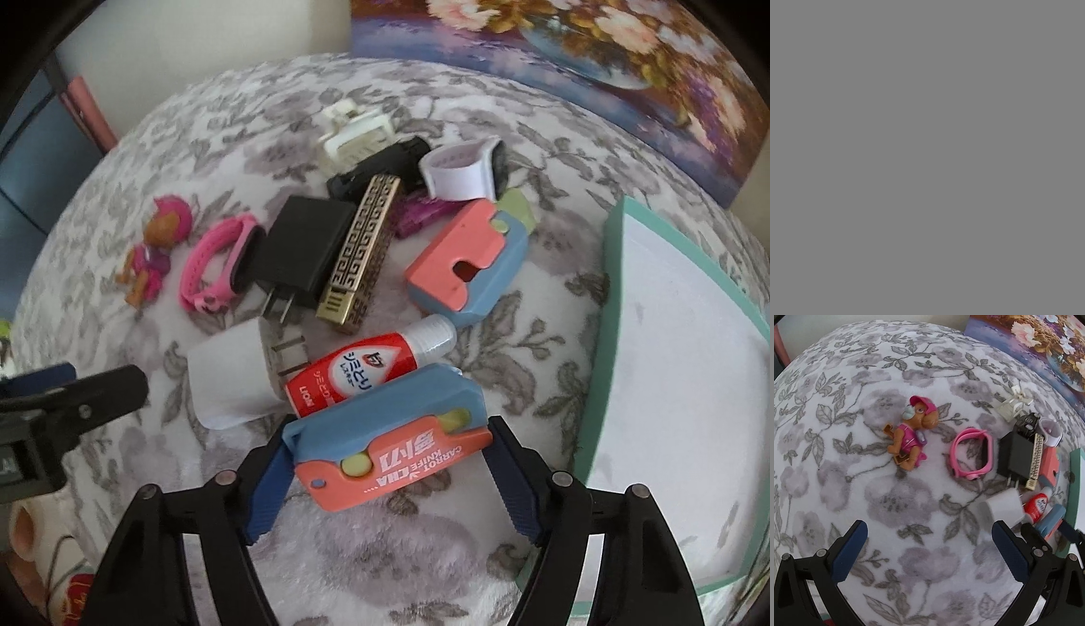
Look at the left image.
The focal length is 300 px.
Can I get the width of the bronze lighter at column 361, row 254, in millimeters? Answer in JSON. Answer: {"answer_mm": 21}
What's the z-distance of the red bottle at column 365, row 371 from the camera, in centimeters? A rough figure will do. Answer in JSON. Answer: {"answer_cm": 12}
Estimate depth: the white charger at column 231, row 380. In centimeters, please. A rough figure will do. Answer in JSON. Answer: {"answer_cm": 11}
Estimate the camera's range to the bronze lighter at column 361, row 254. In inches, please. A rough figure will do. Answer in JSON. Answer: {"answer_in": 5}
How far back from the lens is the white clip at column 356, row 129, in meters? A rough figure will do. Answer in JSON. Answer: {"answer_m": 0.15}
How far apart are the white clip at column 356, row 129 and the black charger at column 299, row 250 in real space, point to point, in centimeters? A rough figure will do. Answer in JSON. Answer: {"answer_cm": 10}
